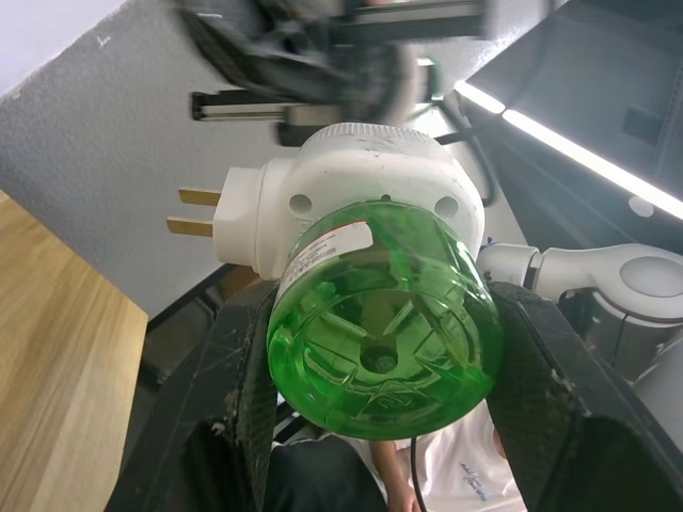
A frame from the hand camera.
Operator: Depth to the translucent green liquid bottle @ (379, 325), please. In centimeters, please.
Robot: 7.3
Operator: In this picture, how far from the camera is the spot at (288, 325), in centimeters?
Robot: 7.3
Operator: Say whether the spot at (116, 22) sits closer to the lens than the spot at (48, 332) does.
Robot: No
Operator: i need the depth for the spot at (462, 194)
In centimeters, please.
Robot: 9.6
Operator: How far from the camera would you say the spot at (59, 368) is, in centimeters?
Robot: 33.1
